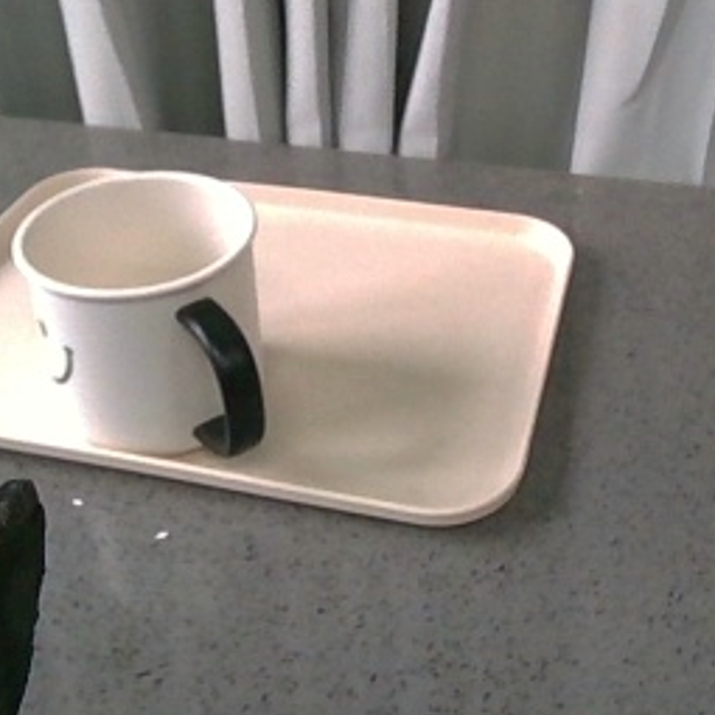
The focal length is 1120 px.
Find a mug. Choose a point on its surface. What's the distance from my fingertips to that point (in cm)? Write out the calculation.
Where the fingertips would meet: at (503, 519), depth ≈ 10.0 cm
Mug: at (138, 262), depth ≈ 49.3 cm
Ahead = object depth − fingertip depth = 49.3 − 10.0 = 39.3 cm
Right of the fingertips ≈ -13.0 cm
Down from the fingertips ≈ -2.5 cm
Total distance = √(ahead² + right² + down²) = √(39.3² + (-13.0)² + (-2.5)²) = 41.5 cm
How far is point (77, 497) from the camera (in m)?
0.443
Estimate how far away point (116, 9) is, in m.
0.689
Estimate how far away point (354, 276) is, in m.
0.574
